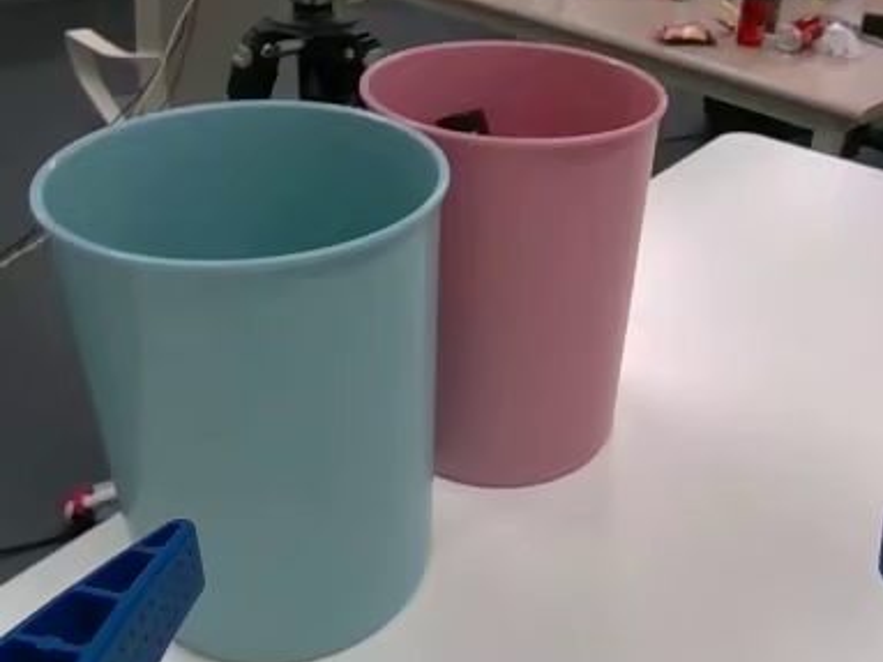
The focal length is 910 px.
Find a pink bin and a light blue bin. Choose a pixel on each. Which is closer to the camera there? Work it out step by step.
Pink bin: at (540, 236), depth ≈ 44.9 cm
Light blue bin: at (263, 333), depth ≈ 32.5 cm
Comparison: 32.5 < 44.9
Closer: light blue bin
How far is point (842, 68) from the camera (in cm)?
168.8
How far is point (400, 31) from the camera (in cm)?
420.1
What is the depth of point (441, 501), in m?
0.53
